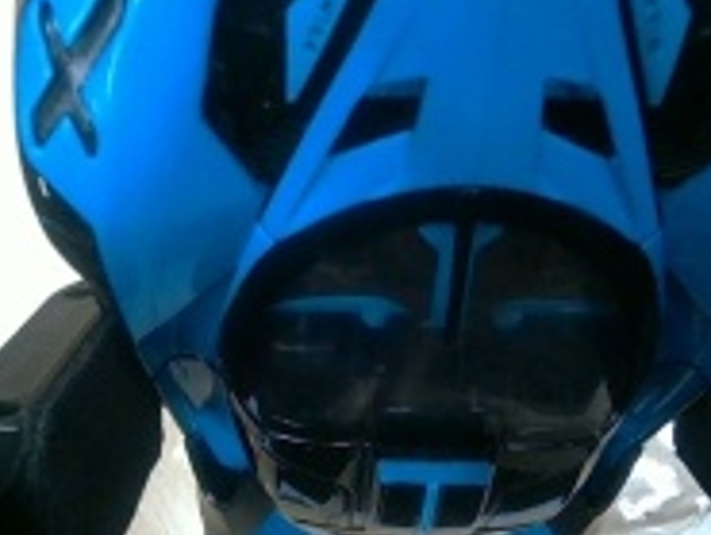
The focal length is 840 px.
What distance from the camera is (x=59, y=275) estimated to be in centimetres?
23.5

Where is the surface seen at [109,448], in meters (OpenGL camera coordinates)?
(-0.025, -0.018, -0.083)

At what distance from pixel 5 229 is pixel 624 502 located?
0.669 ft

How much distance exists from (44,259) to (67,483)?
6.87 inches

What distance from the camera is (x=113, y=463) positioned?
8.4cm

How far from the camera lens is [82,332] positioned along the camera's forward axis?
3.21 inches

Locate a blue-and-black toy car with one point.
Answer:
[486, 152]

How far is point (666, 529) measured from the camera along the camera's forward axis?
0.27 meters

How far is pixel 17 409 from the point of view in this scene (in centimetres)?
6.9

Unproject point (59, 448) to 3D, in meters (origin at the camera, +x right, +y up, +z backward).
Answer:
(-0.026, -0.016, -0.071)

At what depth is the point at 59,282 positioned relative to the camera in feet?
0.78

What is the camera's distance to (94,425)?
79 millimetres

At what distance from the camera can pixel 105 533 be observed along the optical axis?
0.08 m
